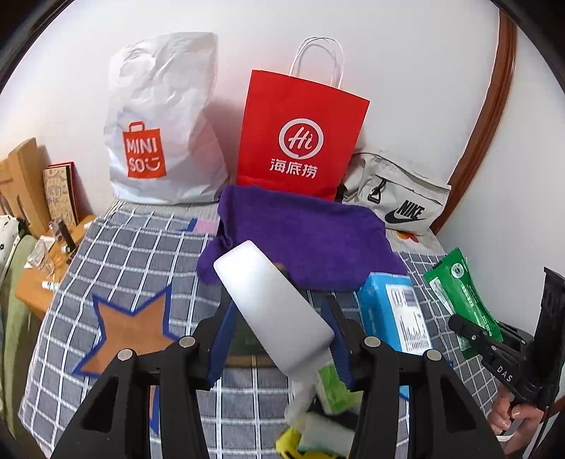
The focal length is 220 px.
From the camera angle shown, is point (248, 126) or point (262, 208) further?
point (262, 208)

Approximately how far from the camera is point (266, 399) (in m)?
0.205

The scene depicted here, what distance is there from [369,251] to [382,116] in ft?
1.164

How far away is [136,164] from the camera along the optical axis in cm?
29.4

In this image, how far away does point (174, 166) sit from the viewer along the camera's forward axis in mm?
310

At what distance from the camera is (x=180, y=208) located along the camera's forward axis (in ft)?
1.290

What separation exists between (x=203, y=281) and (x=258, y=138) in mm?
274

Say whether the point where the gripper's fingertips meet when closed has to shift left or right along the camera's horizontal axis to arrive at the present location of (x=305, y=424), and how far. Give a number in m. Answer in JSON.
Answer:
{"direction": "right", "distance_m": 0.027}

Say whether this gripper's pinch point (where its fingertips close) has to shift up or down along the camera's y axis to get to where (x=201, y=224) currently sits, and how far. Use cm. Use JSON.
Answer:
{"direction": "up", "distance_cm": 7.2}

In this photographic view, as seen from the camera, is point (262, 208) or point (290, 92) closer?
point (290, 92)

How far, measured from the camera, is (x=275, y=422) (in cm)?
18.5

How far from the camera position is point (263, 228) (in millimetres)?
403

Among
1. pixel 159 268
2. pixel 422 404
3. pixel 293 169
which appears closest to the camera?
pixel 422 404

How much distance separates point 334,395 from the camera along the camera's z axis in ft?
0.545

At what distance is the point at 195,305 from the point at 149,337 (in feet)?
0.251

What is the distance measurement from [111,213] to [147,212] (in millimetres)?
87

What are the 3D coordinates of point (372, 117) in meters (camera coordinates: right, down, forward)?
(0.237, -0.326, 0.445)

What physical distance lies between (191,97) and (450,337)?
62.8 centimetres

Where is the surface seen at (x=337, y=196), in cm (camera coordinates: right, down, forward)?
(15.0, -12.7, 53.9)

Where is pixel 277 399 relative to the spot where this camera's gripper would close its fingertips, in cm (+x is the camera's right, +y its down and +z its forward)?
(-0.2, 14.5, 7.6)

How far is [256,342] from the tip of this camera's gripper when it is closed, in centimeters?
9.1

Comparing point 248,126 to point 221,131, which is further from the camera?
point 221,131

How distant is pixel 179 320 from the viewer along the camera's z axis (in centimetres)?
24.5

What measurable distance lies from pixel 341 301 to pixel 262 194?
10.09 inches

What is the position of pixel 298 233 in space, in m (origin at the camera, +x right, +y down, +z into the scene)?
(0.037, -0.022, 0.416)

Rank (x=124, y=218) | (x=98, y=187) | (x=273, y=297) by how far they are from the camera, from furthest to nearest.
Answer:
(x=98, y=187) > (x=124, y=218) > (x=273, y=297)

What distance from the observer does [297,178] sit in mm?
438
